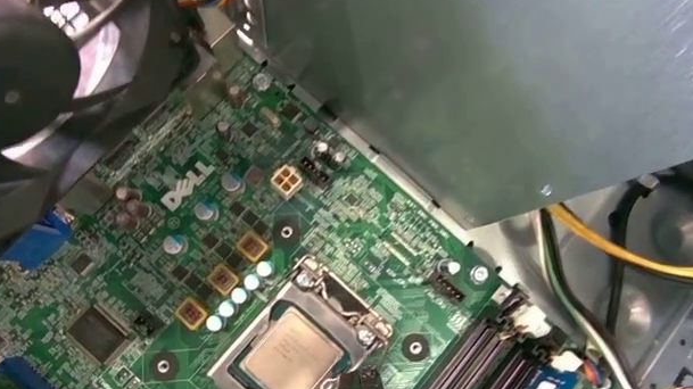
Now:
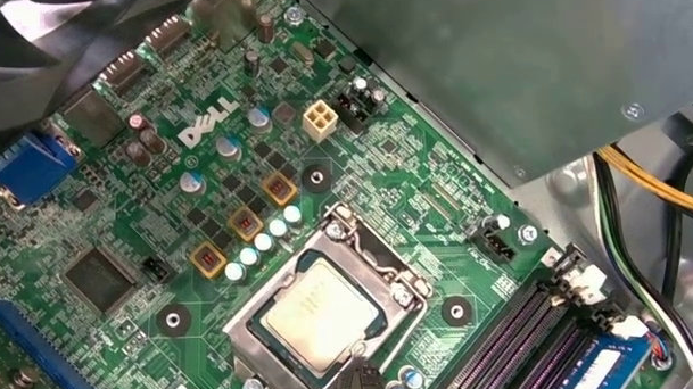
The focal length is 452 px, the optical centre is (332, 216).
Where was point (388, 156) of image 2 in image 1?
[351, 208]
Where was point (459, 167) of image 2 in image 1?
[416, 215]
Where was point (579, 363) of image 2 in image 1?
out of view
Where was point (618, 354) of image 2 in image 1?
[554, 386]
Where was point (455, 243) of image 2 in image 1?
[413, 286]
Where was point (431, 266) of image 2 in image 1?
[392, 308]
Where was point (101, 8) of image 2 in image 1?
[83, 117]
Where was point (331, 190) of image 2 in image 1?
[300, 242]
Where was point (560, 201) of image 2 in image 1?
[512, 239]
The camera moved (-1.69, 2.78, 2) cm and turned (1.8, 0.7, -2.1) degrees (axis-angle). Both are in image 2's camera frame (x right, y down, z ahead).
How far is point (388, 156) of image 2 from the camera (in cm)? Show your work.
Same point in image 1: (351, 208)
Lens distortion: small
Corrected for the turn = (351, 208) rotated by (-1.8, -0.7, 2.1) degrees = (345, 223)
Shift in y = 223 - 156 = 67 px
Pixels from centre = 223 - 216 = 7 px
Depth = (focal length × move down - pixels from centre × move ahead) / shift = (452 × 2.78 - 7 × 2) / 67 = (1256.56 - 14) / 67 = 1242.56 / 67 = 18.5 cm
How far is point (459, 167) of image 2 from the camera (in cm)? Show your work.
Same point in image 1: (416, 215)
Lens distortion: small
Corrected for the turn = (416, 215) rotated by (-1.8, -0.7, 2.1) degrees = (410, 232)
Shift in y = 232 - 167 = 65 px
Pixels from centre = 232 - 216 = 16 px
Depth = (focal length × move down - pixels from centre × move ahead) / shift = (452 × 2.78 - 16 × 2) / 65 = (1256.56 - 32) / 65 = 1224.56 / 65 = 18.8 cm
